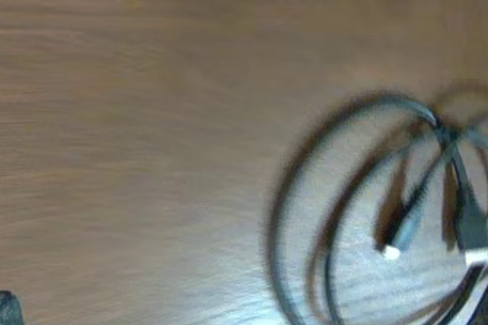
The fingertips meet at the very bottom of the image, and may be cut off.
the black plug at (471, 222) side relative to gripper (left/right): right
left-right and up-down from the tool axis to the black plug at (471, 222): right by 13.6 cm, then down by 9.9 cm
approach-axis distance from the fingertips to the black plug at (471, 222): 18.1 cm
